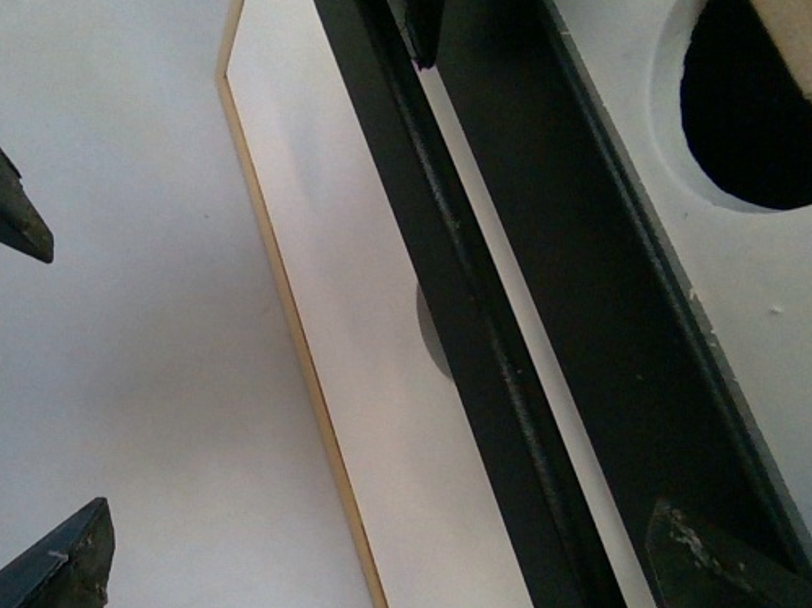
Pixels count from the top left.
Q1. Looking at the image, is the half-round notch at (770, 91) situated on the gripper's left or right?
A1. right

Q2. If the hand keeps moving straight where it points, how far until the fingertips are level with the half-round notch at (770, 91), in m? Just the number.
A2. 0.020

Q3. Please estimate the fingertips' distance from the handle at (513, 382). Give it in m. Just the number.
A3. 0.030

Q4. Homework: in the wrist camera image, how far above or below the gripper axis is the half-round notch at (770, 91), in m? Just the number. Use signs: + is up.
A4. +0.059

